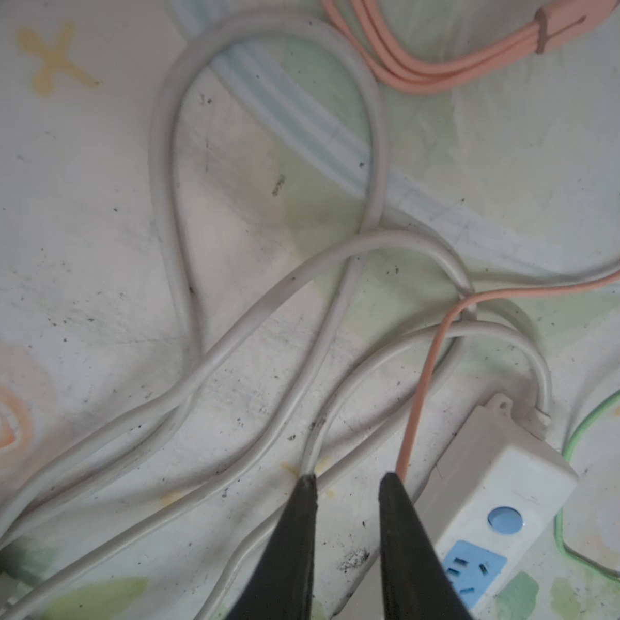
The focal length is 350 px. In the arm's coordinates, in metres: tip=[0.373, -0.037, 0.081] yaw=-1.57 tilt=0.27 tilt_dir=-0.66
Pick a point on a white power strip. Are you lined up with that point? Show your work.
White power strip: at (501, 483)
Spot straight below the gripper: (321, 376)
Gap right in the picture ≈ 0.078 m
Gap up in the picture ≈ -0.043 m
Picture right, in the arm's axes = (cos(yaw), sin(yaw)) = (cos(-1.57), sin(-1.57)) = (0.001, -1.000)
Picture up, in the arm's axes = (-sin(yaw), cos(yaw)) = (1.000, 0.001)
Move = gap right × picture right + gap up × picture up = 0.078 × (0.001, -1.000) + (-0.043) × (1.000, 0.001) = (-0.043, -0.078) m
Goal = tip + move = (0.373, -0.037) + (-0.043, -0.078) = (0.330, -0.115) m
Distance to move = √((-0.043)² + (-0.078)²) = 0.089 m
Lined up (within 0.02 m)? 0.089 ≥ 0.02, so no
